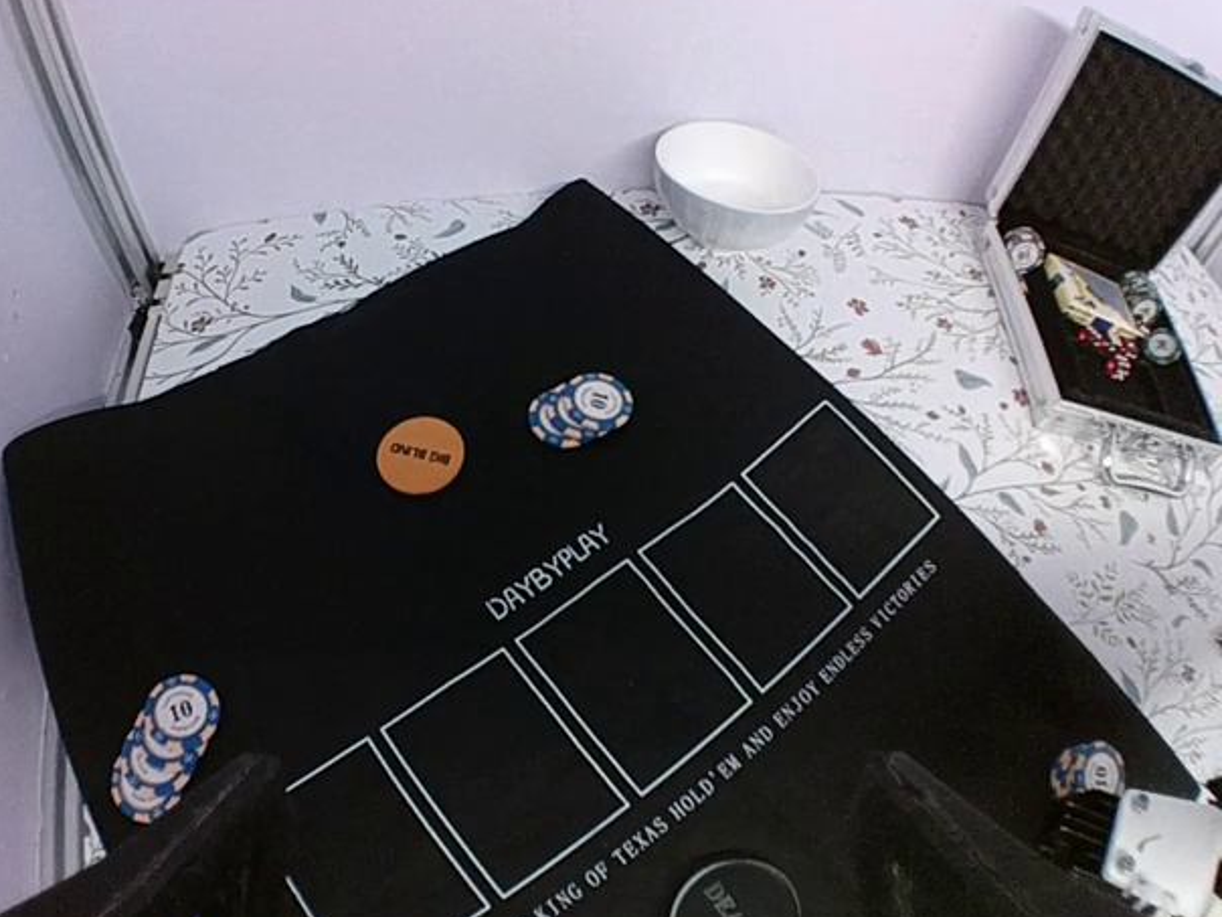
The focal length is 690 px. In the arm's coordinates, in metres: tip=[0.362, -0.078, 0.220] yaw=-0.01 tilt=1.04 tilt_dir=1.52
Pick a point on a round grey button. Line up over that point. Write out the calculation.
Round grey button: pixel (739, 903)
Going straight down, the gripper lands at: (539, 838)
Gap right in the image ~ 0.086 m
Gap up in the image ~ -0.034 m
Image right, in the arm's axes = (cos(yaw), sin(yaw)) = (cos(-0.01), sin(-0.01)) = (1.000, -0.010)
Image up, in the arm's axes = (-sin(yaw), cos(yaw)) = (0.010, 1.000)
Move = gap right * image right + gap up * image up = 0.086 * (1.000, -0.010) + (-0.034) * (0.010, 1.000) = (0.086, -0.035) m
Target = tip + move = (0.362, -0.078) + (0.086, -0.035) = (0.448, -0.113) m
Distance to move = sqrt(0.086**2 + (-0.035)**2) = 0.093 m
Lined up already (within 0.02 m)? 0.093 >= 0.02, so no
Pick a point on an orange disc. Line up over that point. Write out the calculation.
Orange disc: pixel (423, 450)
Going straight down, the gripper lands at: (539, 838)
Gap right in the image ~ -0.067 m
Gap up in the image ~ 0.199 m
Image right, in the arm's axes = (cos(yaw), sin(yaw)) = (cos(-0.01), sin(-0.01)) = (1.000, -0.010)
Image up, in the arm's axes = (-sin(yaw), cos(yaw)) = (0.010, 1.000)
Move = gap right * image right + gap up * image up = -0.067 * (1.000, -0.010) + 0.199 * (0.010, 1.000) = (-0.065, 0.200) m
Target = tip + move = (0.362, -0.078) + (-0.065, 0.200) = (0.297, 0.122) m
Distance to move = sqrt((-0.065)**2 + 0.200**2) = 0.210 m
Lined up already (within 0.02 m)? 0.210 >= 0.02, so no
